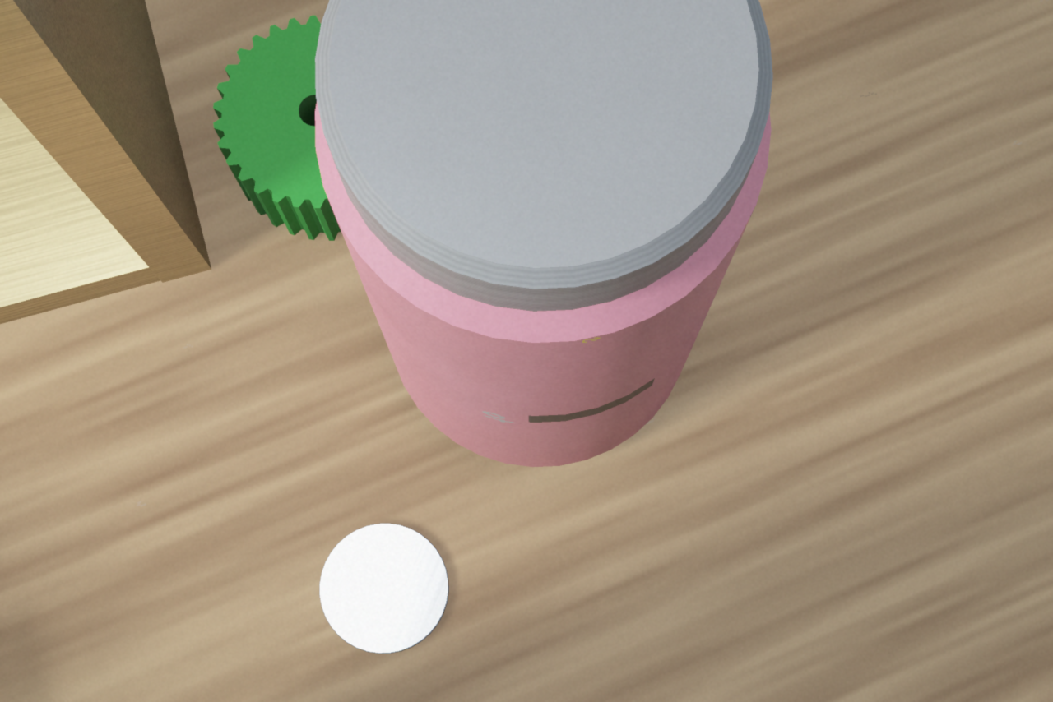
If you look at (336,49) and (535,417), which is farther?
(535,417)

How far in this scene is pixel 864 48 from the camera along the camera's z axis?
1.103 feet

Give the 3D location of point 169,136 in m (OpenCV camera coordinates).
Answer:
(-0.072, -0.043, 0.317)

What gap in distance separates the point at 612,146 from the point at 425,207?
0.023 metres

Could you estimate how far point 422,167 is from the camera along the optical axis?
188 millimetres

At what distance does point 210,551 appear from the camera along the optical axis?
313 millimetres

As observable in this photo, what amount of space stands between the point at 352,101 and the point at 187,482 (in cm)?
14.6

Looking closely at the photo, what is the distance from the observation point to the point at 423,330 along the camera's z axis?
21.8 centimetres

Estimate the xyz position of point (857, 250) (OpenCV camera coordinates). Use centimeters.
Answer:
(6.8, -2.1, 32.7)

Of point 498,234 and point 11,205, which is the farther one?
point 11,205

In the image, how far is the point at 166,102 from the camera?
1.076 feet

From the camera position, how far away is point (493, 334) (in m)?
0.204

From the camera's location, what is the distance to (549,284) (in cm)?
18.7

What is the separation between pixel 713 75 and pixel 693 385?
13.6 centimetres

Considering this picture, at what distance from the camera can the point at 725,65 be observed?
0.191m

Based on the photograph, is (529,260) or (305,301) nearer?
(529,260)

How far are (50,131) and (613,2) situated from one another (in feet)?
0.318
